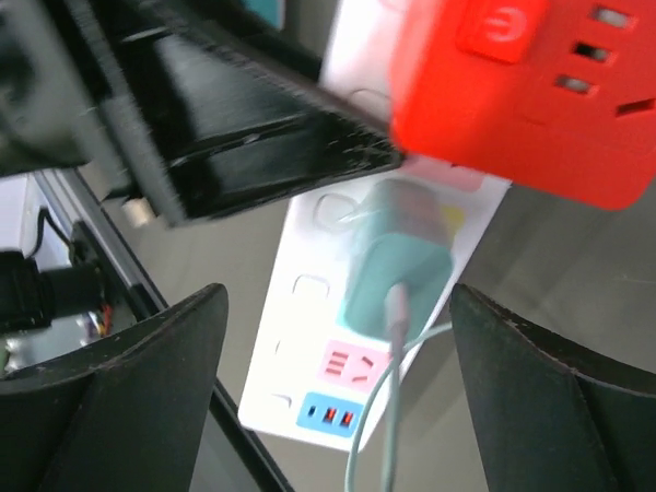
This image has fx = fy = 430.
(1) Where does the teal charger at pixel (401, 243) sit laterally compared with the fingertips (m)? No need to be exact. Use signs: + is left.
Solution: -0.02
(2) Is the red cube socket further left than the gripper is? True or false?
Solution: false
